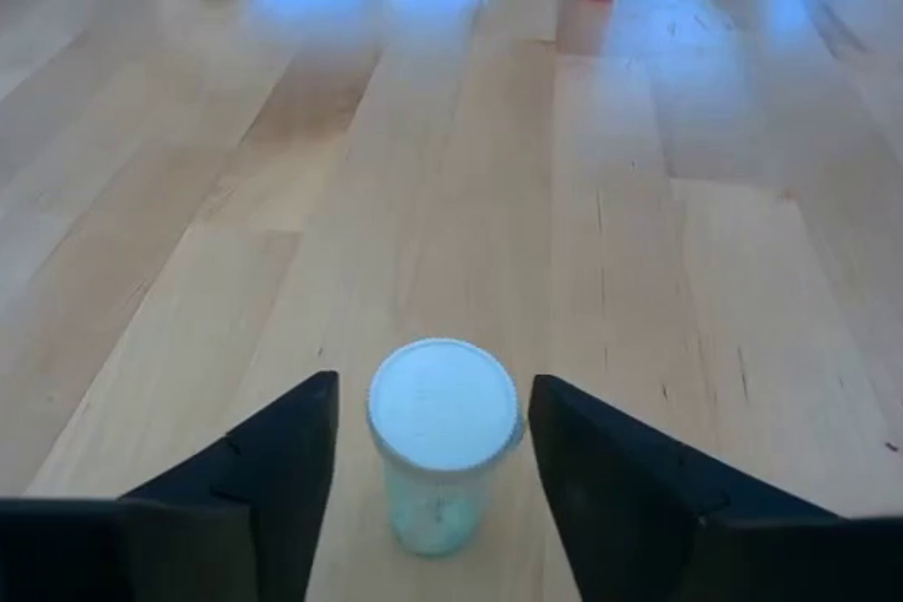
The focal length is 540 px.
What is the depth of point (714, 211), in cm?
21.1
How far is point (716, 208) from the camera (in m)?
0.212
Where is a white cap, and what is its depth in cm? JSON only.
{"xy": [443, 407], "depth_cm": 9.6}
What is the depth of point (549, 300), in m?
0.186
